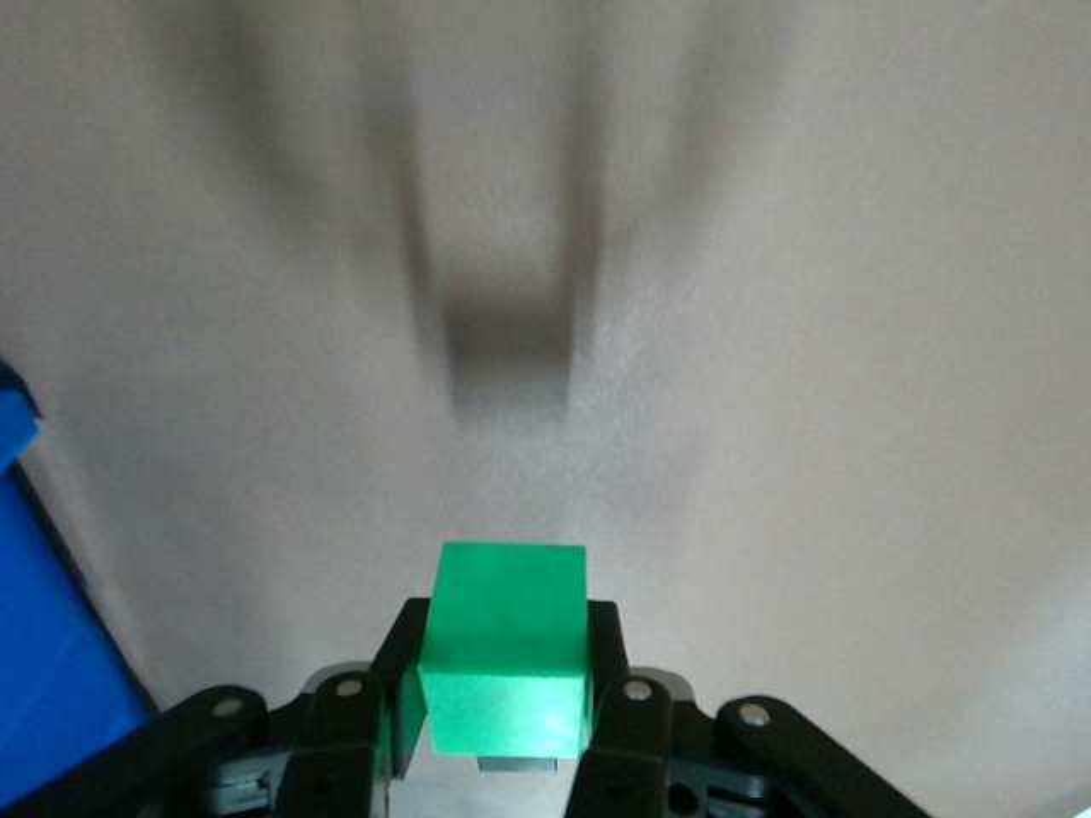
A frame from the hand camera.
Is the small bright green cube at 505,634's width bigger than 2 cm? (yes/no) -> Yes.
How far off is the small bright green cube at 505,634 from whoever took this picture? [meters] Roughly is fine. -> 0.13 m.
